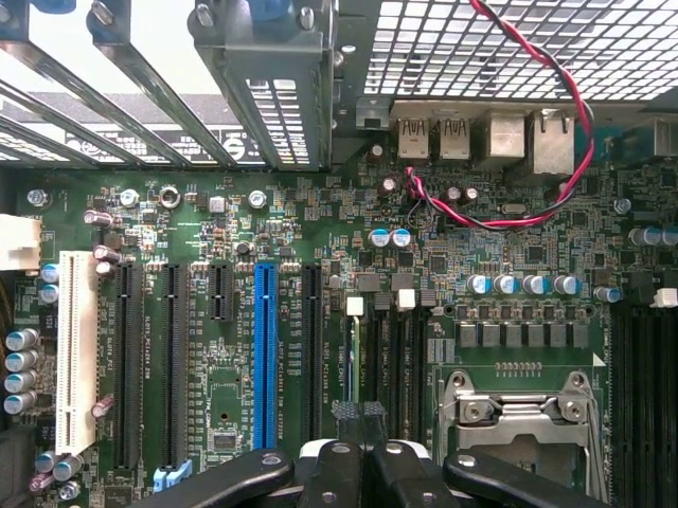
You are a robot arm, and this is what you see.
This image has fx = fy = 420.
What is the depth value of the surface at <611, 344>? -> The surface at <611, 344> sits about 19.7 cm away.
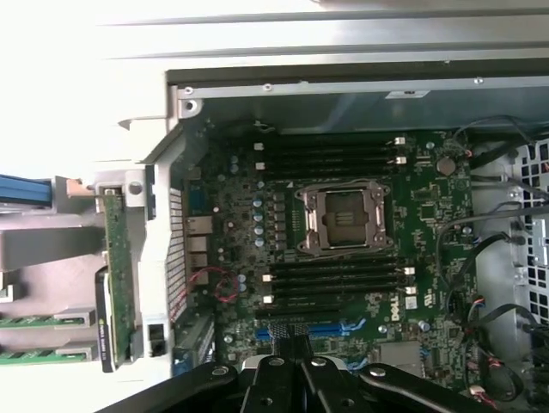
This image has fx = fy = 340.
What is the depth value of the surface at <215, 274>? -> The surface at <215, 274> sits about 35.4 cm away.
